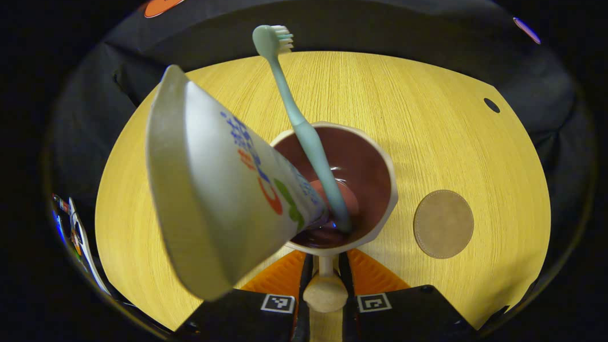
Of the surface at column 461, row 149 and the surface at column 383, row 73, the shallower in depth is the surface at column 461, row 149.
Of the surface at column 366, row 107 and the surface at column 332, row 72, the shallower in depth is the surface at column 366, row 107.
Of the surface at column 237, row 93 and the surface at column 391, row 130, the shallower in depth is the surface at column 391, row 130.
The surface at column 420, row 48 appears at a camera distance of 12.2 inches.
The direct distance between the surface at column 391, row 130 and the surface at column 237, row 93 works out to 13.6 inches.
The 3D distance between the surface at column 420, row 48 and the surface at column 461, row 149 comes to 13.3 inches.
